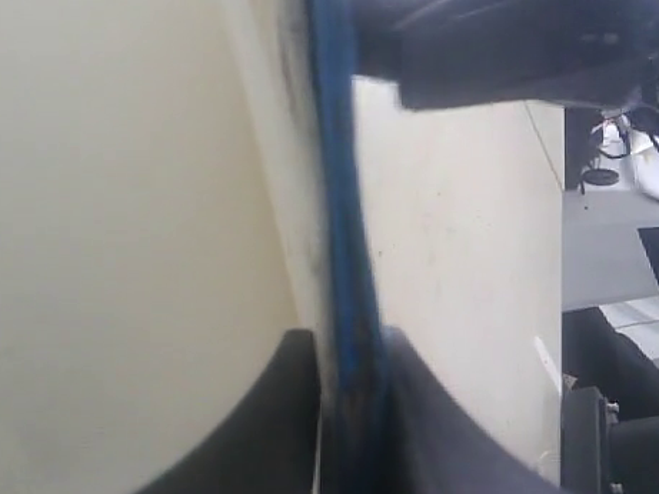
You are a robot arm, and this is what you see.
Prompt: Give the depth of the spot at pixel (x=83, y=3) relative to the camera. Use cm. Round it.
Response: It's roughly 22 cm from the lens.

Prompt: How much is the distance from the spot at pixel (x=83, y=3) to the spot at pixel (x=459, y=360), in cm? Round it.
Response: Roughly 25 cm in a straight line.

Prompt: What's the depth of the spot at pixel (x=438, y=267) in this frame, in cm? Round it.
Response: It's about 39 cm away.

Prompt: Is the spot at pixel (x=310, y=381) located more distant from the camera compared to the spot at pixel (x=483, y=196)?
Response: No.

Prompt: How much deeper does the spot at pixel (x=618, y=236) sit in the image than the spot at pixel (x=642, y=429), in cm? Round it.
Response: Around 64 cm deeper.

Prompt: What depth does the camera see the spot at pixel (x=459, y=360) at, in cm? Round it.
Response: Roughly 38 cm.

